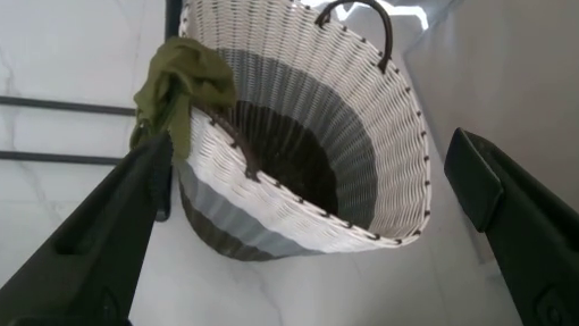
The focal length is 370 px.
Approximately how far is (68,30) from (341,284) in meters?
0.990

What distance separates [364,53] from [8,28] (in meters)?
0.935

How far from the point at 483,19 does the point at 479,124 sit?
0.316 meters

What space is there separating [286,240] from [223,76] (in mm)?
285

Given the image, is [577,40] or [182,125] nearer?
[182,125]

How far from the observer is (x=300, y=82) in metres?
0.770

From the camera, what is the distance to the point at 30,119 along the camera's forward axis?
2.788 feet

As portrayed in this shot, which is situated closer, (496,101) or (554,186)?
(554,186)

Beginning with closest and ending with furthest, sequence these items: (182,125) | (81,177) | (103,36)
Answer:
(182,125)
(81,177)
(103,36)

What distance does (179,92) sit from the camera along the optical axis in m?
0.429

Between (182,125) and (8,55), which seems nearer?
(182,125)

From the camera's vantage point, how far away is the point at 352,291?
0.898 metres

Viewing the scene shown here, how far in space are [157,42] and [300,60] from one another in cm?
54.4

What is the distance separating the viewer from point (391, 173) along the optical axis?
2.133 ft

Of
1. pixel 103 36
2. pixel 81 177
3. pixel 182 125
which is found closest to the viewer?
pixel 182 125

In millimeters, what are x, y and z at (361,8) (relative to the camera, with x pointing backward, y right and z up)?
(-1420, 281, 603)

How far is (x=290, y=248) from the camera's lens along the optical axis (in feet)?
2.087

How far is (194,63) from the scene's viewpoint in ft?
1.514

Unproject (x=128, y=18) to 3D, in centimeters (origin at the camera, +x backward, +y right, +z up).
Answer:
(-106.3, -47.6, 42.8)

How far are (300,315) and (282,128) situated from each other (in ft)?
1.407

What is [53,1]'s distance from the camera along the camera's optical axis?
1011 mm

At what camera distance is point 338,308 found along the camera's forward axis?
2.857 feet

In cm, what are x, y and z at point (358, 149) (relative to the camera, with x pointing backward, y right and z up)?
(-74.8, 13.8, 2.8)
